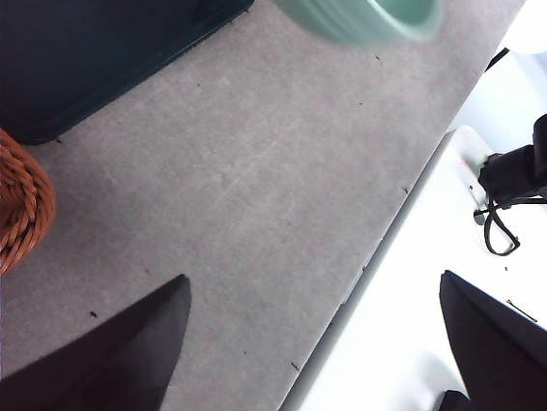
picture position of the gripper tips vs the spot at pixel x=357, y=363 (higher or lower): higher
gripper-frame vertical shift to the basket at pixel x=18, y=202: down: 2.6 centimeters
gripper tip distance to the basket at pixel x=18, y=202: 20.4 centimeters
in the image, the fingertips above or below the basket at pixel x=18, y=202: below
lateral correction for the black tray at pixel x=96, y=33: left
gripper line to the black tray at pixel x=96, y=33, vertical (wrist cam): up: 5.7 centimeters
